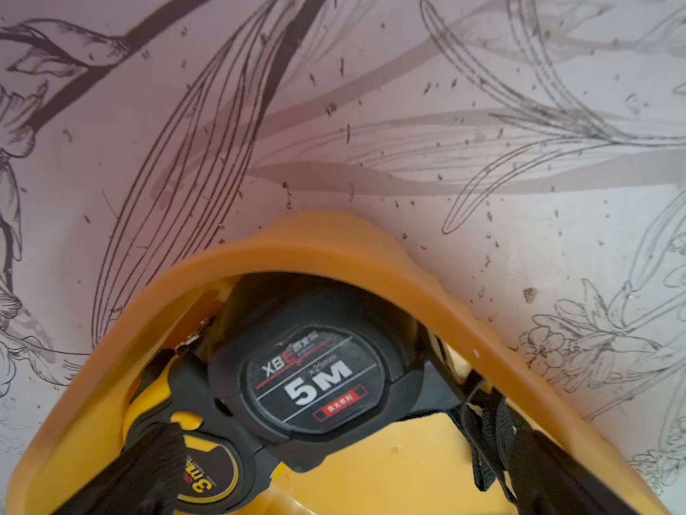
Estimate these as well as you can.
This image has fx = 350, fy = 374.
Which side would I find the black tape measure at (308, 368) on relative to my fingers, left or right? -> Left
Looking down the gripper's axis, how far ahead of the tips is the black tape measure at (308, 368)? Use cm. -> 1.6 cm
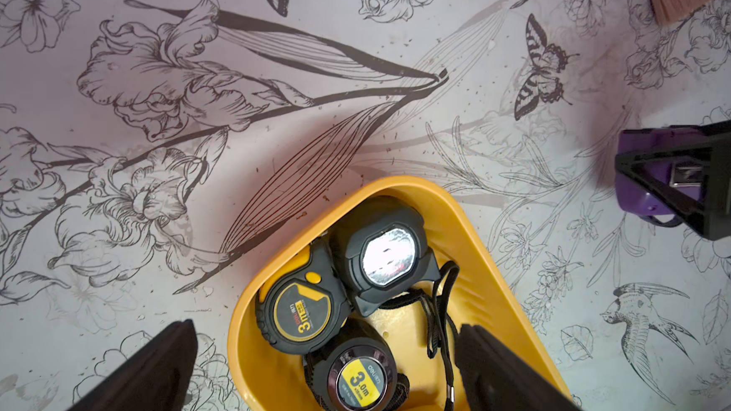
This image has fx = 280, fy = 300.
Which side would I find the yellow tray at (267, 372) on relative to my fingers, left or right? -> Left
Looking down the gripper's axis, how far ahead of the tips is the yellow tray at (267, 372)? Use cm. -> 4.7 cm
